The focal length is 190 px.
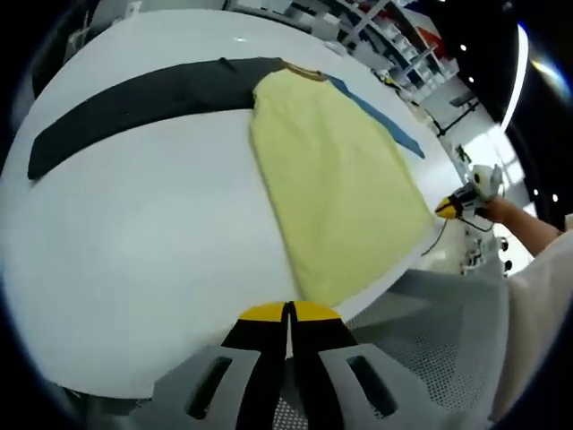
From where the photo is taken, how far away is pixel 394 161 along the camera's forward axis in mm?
358

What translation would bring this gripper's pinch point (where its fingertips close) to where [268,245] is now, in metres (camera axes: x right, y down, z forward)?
(-0.016, -0.025, 0.031)

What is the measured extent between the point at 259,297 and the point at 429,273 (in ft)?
0.848

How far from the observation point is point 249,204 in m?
0.161

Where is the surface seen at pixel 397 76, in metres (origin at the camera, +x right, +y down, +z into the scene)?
(2.016, -2.580, 2.426)

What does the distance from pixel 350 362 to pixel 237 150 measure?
0.189 metres

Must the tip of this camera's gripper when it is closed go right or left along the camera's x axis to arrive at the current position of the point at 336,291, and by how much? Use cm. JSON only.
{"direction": "right", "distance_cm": 4.6}

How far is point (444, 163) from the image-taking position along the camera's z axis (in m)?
0.866

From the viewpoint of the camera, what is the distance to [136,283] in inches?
3.71

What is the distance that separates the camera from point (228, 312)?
0.392 ft

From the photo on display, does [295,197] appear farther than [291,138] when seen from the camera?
No

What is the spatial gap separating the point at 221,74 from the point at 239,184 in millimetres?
198

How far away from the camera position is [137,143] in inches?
5.00

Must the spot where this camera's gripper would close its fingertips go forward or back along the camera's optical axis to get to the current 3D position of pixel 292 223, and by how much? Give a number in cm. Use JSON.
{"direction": "forward", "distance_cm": 5.0}

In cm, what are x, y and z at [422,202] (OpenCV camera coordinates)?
(30.0, -2.6, 35.7)

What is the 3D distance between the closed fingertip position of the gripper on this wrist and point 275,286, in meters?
0.023

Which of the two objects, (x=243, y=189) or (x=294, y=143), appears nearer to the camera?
(x=243, y=189)

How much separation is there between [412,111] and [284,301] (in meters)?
1.463

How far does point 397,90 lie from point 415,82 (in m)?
3.470

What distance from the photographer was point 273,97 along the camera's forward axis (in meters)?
0.237

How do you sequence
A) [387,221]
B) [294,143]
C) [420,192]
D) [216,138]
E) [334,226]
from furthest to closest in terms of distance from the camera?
[420,192] > [387,221] > [294,143] > [334,226] > [216,138]

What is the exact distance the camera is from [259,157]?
0.186 meters

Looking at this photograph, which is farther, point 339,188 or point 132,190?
point 339,188

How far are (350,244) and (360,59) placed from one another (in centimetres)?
164.5

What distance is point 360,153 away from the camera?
289 mm

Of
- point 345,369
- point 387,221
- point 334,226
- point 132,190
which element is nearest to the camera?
point 345,369

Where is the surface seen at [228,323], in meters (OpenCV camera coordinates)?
(-0.045, 0.079, 0.116)
